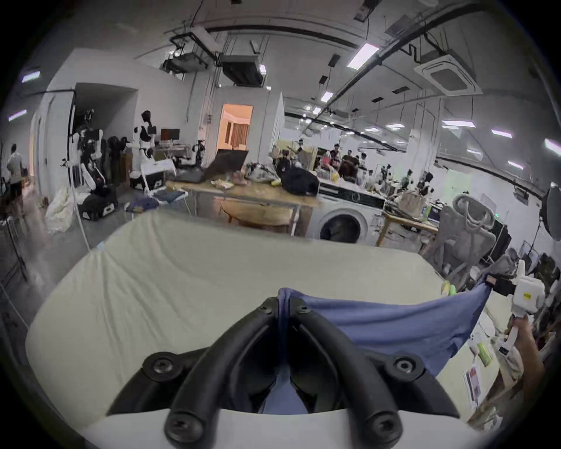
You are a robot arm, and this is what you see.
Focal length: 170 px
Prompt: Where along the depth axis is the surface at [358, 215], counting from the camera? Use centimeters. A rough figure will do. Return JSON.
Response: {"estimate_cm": 121}

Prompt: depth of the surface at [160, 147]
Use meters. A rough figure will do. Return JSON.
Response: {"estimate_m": 3.07}

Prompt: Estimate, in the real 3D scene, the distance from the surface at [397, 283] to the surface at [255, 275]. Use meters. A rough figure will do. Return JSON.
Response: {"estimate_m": 0.69}

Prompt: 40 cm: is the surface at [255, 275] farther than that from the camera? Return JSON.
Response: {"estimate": true}

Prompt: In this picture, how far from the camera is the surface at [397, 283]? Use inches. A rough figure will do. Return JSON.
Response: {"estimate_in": 26}

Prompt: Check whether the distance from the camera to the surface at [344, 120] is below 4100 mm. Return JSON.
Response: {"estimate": false}

